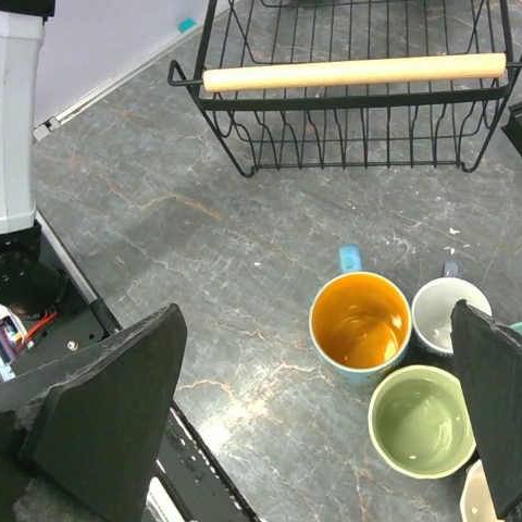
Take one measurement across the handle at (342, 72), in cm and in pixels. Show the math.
Real size ≈ 24.8 cm
Edges: (202, 80), (506, 64)
Size in pixels = √((506 - 202)² + (80 - 64)²) = 304 px
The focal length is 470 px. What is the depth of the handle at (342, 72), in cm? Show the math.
Depth = focal length × real size / size in pixels = 470 × 24.8 / 304 = 38.3 cm
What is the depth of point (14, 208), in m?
0.42
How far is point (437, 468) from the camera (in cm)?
37.9
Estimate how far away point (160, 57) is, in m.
0.73
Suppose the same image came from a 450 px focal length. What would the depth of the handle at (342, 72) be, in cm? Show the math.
Depth = focal length × real size / size in pixels = 450 × 24.8 / 304 = 36.7 cm
